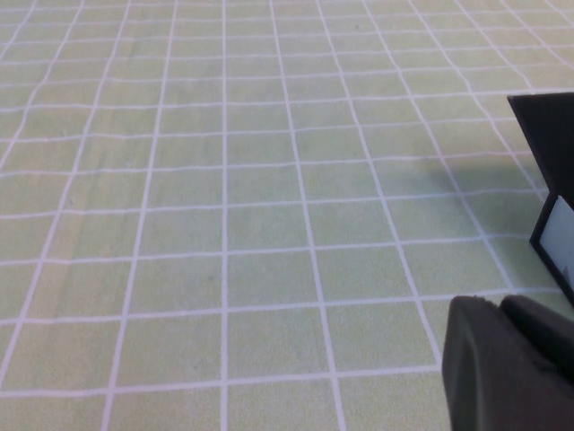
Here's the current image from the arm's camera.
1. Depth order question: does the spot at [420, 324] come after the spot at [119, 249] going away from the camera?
nope
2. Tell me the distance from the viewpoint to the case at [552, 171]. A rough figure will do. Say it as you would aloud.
twenty-six centimetres
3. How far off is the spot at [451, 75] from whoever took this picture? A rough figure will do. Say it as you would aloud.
forty-three centimetres
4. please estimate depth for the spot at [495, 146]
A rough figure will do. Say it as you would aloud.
thirty-six centimetres
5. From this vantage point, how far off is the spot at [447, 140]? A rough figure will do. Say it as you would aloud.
thirty-six centimetres
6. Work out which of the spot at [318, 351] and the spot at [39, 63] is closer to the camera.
the spot at [318, 351]
